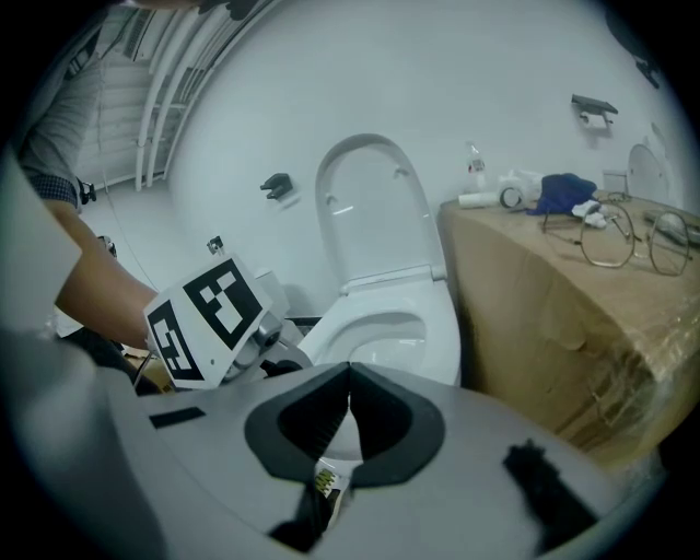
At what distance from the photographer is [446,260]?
54.8cm

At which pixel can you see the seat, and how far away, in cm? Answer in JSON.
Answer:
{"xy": [438, 329], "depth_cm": 34.1}

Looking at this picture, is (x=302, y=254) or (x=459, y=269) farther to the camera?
(x=302, y=254)

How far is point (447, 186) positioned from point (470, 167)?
0.507 feet

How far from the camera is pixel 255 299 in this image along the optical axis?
12.6cm

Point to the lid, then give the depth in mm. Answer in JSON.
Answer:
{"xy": [372, 213], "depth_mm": 530}

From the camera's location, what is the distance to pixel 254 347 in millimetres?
118

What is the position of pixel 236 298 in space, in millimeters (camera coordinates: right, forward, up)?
(-88, 108, -14)

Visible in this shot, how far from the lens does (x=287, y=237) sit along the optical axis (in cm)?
105.8

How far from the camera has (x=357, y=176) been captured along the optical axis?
0.51 metres

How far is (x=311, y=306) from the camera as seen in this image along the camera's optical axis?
4.194ft

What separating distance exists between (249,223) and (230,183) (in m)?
0.39

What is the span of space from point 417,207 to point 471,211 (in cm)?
17.5

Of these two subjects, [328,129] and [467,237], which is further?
[328,129]

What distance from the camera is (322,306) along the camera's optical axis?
1.23m

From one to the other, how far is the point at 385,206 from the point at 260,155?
37.46 inches

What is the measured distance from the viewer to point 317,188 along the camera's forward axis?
53.9 cm

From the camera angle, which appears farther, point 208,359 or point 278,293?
point 278,293

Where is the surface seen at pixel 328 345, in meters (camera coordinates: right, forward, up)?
(-0.075, 0.478, -0.202)
